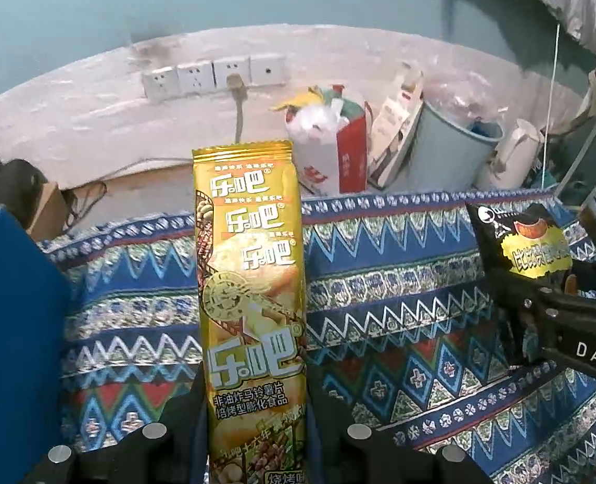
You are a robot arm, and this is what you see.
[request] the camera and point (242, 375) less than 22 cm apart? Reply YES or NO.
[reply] YES
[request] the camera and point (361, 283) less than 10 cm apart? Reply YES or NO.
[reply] NO
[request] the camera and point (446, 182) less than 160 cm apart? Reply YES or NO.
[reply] YES
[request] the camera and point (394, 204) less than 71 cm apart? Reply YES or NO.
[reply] YES
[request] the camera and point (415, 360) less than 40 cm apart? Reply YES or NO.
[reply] YES
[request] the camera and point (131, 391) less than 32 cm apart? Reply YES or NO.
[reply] YES
